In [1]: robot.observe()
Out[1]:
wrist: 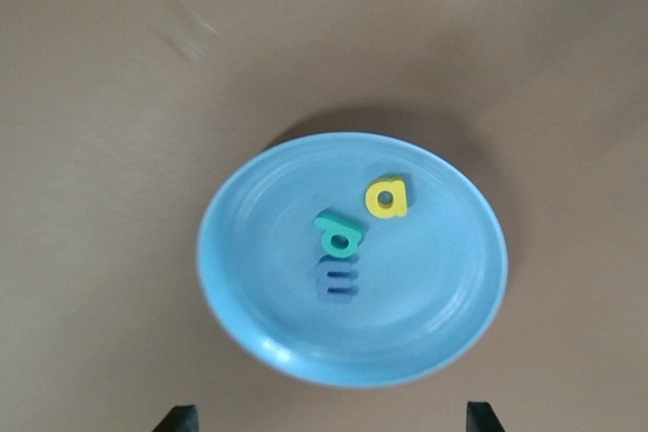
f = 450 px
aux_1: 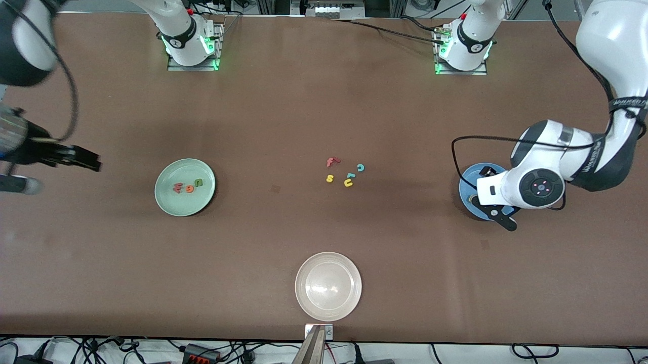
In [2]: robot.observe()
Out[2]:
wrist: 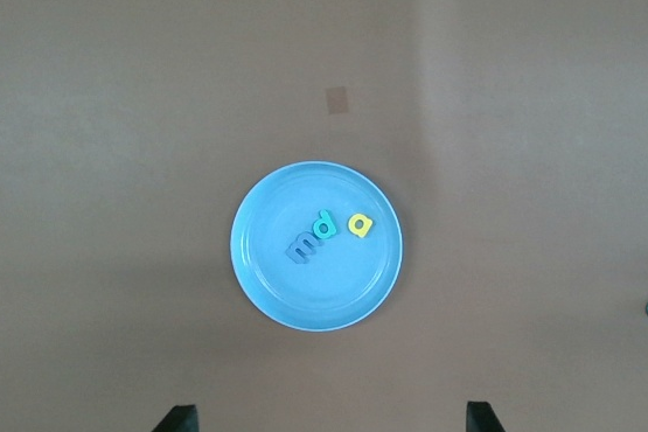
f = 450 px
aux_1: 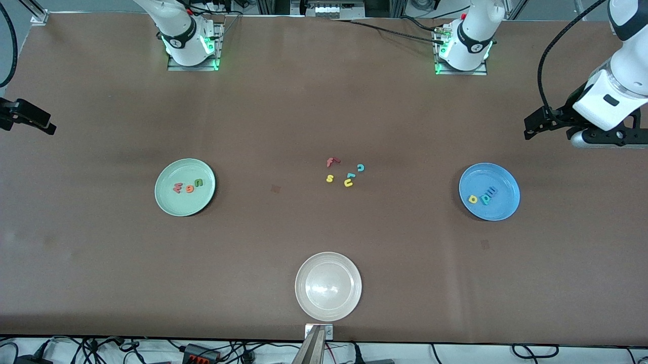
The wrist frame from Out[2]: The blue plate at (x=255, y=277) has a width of 7.9 inches.
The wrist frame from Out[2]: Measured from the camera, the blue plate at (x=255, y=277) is 21.2 inches away.
